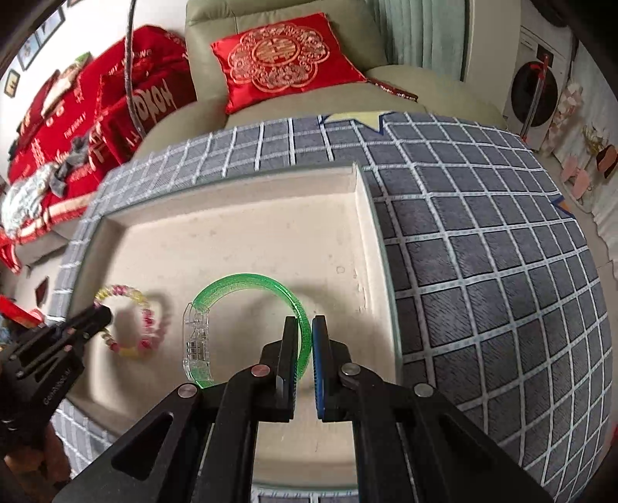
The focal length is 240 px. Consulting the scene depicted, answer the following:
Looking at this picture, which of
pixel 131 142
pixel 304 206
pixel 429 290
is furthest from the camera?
pixel 131 142

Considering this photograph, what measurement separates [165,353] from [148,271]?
8.3 cm

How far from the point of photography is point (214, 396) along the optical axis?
0.223ft

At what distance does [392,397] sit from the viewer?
0.222ft

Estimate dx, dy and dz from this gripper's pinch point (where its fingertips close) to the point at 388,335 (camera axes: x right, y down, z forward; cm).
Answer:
(4.6, 0.3, -0.8)

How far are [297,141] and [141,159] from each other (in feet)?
0.95

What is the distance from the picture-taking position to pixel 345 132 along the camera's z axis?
249mm

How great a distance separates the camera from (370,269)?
6.16 inches

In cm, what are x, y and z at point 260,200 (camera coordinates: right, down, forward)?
(-3.7, -5.6, 20.0)

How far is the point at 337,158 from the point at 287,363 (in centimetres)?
20.8

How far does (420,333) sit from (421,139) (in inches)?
8.77

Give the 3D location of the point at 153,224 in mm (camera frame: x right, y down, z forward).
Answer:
(-162, -44, 220)

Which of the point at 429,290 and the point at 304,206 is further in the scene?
the point at 304,206

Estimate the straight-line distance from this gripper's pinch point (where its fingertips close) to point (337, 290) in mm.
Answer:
41

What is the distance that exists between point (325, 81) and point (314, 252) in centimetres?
61.5

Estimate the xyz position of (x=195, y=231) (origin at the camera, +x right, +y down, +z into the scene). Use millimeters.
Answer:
(-98, -30, 202)

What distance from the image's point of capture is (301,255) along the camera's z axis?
0.571ft

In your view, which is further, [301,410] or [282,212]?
[282,212]

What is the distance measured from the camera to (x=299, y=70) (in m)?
0.51

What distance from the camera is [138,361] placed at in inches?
5.85

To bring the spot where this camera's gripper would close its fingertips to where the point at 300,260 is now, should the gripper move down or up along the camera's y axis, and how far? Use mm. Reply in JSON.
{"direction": "up", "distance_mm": 39}

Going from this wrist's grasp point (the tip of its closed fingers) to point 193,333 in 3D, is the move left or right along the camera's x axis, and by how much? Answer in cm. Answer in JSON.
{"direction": "left", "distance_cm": 6.9}

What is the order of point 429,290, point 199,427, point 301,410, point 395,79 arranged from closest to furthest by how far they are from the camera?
1. point 199,427
2. point 301,410
3. point 429,290
4. point 395,79

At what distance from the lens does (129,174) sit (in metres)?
0.30

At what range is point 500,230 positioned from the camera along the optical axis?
0.16m

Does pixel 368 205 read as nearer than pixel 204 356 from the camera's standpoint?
No

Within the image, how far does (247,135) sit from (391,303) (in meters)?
0.28
